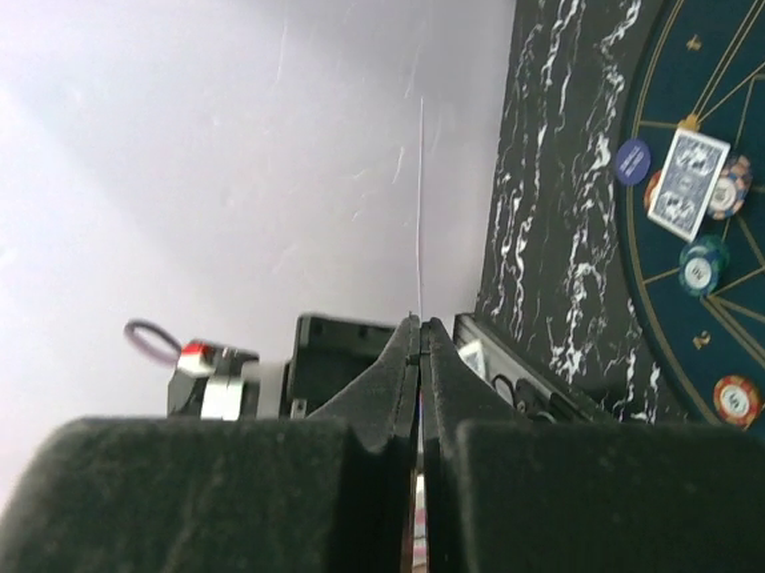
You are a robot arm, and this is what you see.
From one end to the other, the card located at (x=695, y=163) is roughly ninety millimetres.
